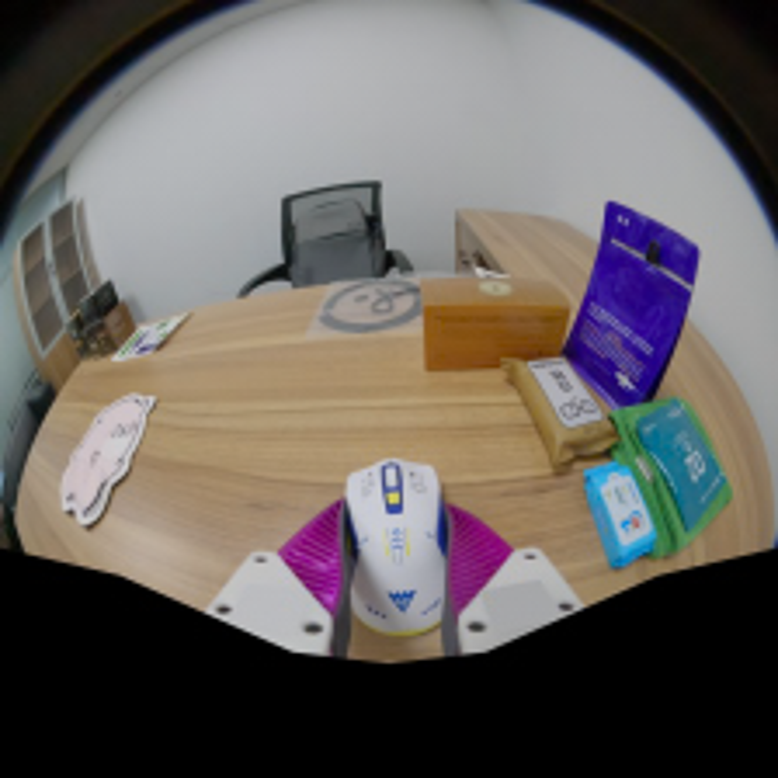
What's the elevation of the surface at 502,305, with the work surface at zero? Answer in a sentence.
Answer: Relative to the work surface, the height of the surface at 502,305 is 7.4 centimeters.
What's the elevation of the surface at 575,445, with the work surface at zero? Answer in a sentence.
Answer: Relative to the work surface, the height of the surface at 575,445 is 2.3 centimeters.
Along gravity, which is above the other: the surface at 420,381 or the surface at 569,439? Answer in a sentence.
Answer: Of the surface at 420,381 and the surface at 569,439, the surface at 569,439 is higher.
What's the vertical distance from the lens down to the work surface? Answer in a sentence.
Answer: The camera is 20.3 centimeters above the work surface.
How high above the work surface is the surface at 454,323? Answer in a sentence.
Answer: Relative to the work surface, the height of the surface at 454,323 is 5.6 centimeters.
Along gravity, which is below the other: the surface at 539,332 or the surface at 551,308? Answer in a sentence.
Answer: Of the surface at 539,332 and the surface at 551,308, the surface at 539,332 is lower.
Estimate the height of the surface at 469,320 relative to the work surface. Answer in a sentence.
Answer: Measured up from the work surface, the surface at 469,320 is at 5.9 centimeters.
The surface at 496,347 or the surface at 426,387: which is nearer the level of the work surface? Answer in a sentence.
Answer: The one that's lower is the surface at 426,387.
